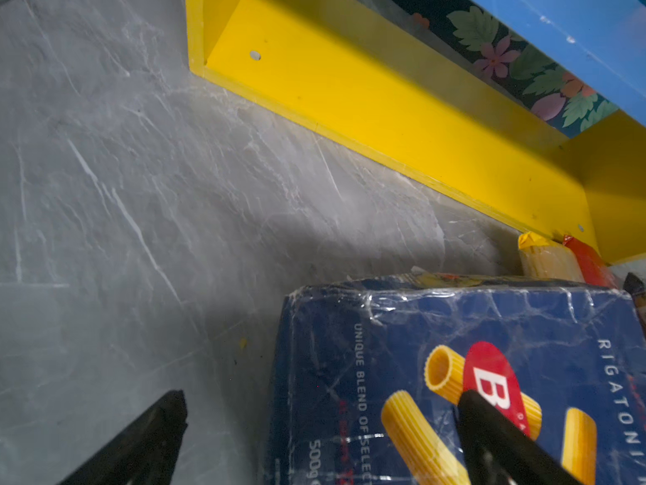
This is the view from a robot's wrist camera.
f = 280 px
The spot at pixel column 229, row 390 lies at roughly 6.5 inches from the camera.
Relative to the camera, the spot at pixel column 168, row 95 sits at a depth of 8.6 inches.
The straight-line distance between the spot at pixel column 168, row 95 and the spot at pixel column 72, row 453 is 8.6 inches.
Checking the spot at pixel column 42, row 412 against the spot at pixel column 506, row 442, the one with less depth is the spot at pixel column 506, row 442.
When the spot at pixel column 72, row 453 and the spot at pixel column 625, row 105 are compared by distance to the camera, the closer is the spot at pixel column 72, row 453.
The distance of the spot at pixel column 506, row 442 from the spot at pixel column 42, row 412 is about 7.8 inches.
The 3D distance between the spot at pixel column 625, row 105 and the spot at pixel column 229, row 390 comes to 12.0 inches.
